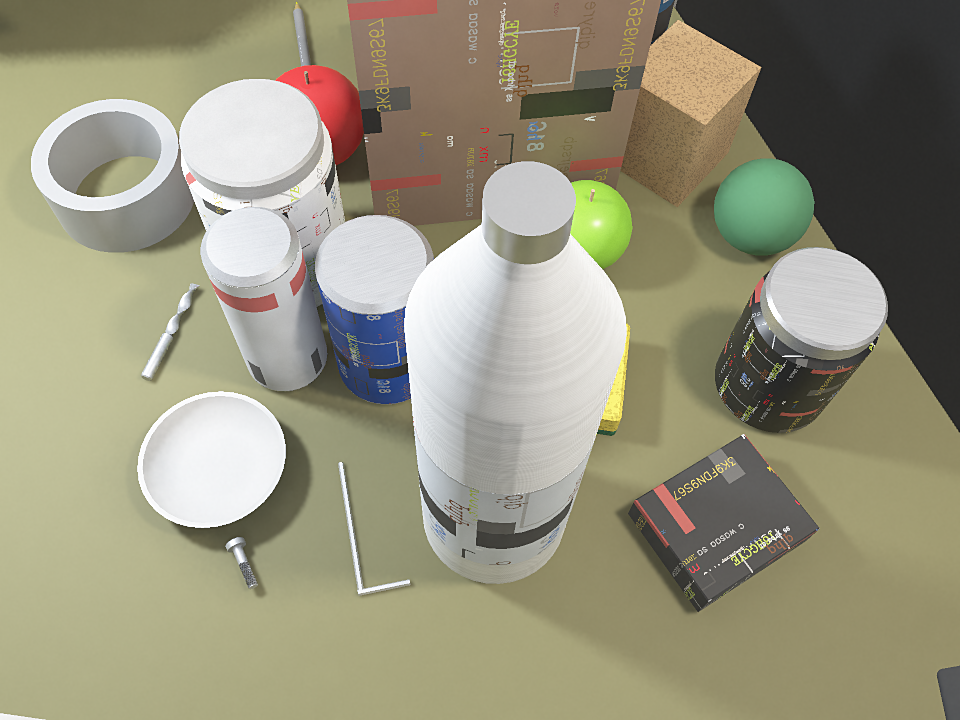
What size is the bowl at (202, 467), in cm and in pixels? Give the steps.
Real size ~ 8.8 cm
Opposite edges: (158, 512), (264, 406)
Size in the image = sqrt((264 - 158)**2 + (512 - 406)**2) = 150 px
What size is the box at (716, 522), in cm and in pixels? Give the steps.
Real size ~ 8.7 cm
Opposite edges: (661, 559), (781, 480)
Size in the image = sqrt((781 - 661)**2 + (559 - 480)**2) = 144 px
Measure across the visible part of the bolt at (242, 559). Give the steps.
Real size ~ 3.1 cm
Opposite edges: (232, 539), (256, 586)
Size in the image = sqrt((256 - 232)**2 + (586 - 539)**2) = 53 px
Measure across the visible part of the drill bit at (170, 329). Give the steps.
Real size ~ 7.5 cm
Opposite edges: (145, 379), (195, 284)
Size in the image = sqrt((195 - 145)**2 + (379 - 284)**2) = 107 px
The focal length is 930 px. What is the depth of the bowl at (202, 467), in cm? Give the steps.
Depth = focal length * real size / size in the image = 930 * 8.8 / 150 = 54.6 cm
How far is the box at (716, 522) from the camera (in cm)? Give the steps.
Depth = focal length * real size / size in the image = 930 * 8.7 / 144 = 56.2 cm
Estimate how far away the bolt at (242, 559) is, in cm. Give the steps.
Depth = focal length * real size / size in the image = 930 * 3.1 / 53 = 54.4 cm
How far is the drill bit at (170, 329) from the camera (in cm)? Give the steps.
Depth = focal length * real size / size in the image = 930 * 7.5 / 107 = 65.2 cm
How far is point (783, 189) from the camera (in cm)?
61.4
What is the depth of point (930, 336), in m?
0.961
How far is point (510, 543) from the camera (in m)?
0.482
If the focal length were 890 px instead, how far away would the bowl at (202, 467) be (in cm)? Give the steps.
Depth = focal length * real size / size in the image = 890 * 8.8 / 150 = 52.2 cm
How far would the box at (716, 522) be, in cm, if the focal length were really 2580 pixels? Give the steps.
Depth = focal length * real size / size in the image = 2580 * 8.7 / 144 = 155.9 cm
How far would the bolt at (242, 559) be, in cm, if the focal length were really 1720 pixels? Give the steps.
Depth = focal length * real size / size in the image = 1720 * 3.1 / 53 = 100.6 cm
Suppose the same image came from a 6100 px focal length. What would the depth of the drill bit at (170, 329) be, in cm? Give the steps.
Depth = focal length * real size / size in the image = 6100 * 7.5 / 107 = 427.6 cm
